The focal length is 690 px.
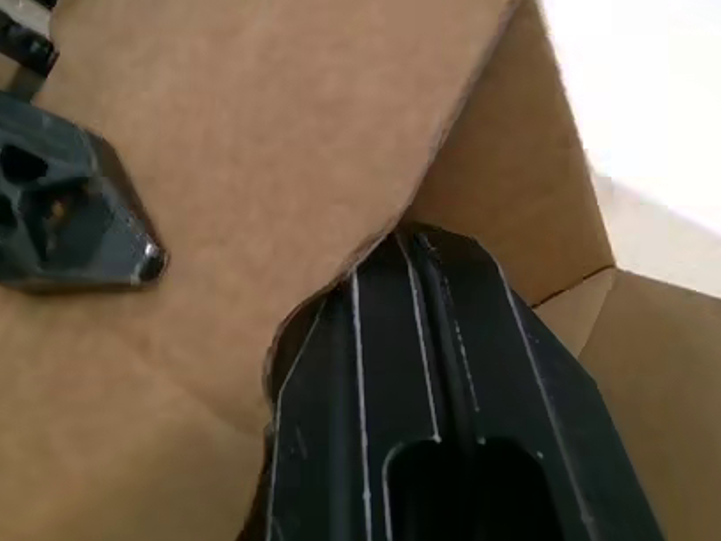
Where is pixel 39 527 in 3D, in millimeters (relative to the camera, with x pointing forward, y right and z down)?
(83, -39, 31)

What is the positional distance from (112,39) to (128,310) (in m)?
0.066

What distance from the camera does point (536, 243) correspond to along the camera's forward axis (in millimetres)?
117

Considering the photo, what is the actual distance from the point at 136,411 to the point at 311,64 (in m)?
0.051

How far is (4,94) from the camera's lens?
0.128 meters

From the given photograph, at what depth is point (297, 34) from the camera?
0.313 ft

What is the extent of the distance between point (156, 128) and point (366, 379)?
0.067 meters

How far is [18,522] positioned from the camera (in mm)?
84

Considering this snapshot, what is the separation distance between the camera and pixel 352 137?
84 mm

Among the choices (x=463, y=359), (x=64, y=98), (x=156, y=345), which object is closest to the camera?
(x=463, y=359)

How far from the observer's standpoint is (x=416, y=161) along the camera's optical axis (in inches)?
3.09

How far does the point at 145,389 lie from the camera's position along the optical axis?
0.089 metres

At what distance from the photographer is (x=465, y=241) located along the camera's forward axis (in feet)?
0.288

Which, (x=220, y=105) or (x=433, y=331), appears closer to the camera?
(x=433, y=331)

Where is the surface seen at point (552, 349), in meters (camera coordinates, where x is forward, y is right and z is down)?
(0.069, 0.018, 0.008)

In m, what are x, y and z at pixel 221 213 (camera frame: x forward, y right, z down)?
(0.092, -0.019, -0.008)

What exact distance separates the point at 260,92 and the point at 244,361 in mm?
40

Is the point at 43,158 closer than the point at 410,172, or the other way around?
the point at 410,172

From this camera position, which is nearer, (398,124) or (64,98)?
(398,124)

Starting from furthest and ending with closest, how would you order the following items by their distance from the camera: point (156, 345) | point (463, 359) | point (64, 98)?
point (64, 98) > point (156, 345) > point (463, 359)

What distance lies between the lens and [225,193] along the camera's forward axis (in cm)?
9.3

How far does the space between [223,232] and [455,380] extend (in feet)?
0.134

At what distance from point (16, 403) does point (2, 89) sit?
0.074 metres
